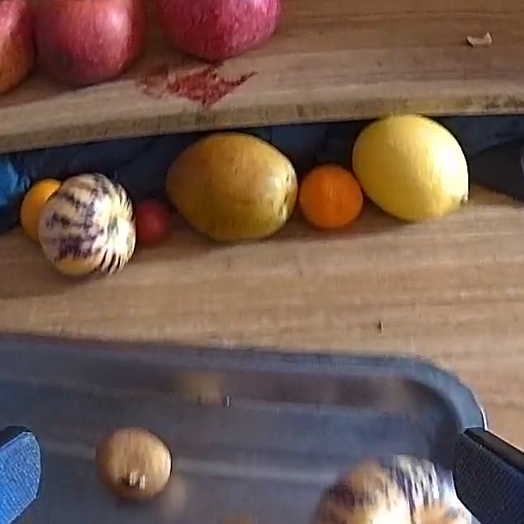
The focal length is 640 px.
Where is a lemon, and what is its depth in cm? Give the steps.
Location: (407, 161)
Endpoints: (352, 168), (467, 168)
Span in the image = 467 − 352 = 115 px
Real span ≈ 6.0 cm
Distance = focal length × real span / span in the image = 640 × 6.0 / 115 = 33.4 cm
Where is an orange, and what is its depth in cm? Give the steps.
Location: (331, 196)
Endpoints: (315, 168), (344, 225)
Span in the image = √((344 − 315)² + (225 − 168)²) = 64 px
Real span ≈ 3.3 cm
Distance = focal length × real span / span in the image = 640 × 3.3 / 64 = 33.0 cm
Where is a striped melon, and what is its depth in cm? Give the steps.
Location: (88, 216)
Endpoints: (79, 175), (91, 273)
Span in the image = √((91 − 79)² + (273 − 175)²) = 99 px
Real span ≈ 5.0 cm
Distance = focal length × real span / span in the image = 640 × 5.0 / 99 = 32.3 cm
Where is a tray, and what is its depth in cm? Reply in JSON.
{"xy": [260, 429], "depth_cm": 26.2}
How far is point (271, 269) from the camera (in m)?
0.331
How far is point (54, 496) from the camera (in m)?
0.251
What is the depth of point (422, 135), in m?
0.313
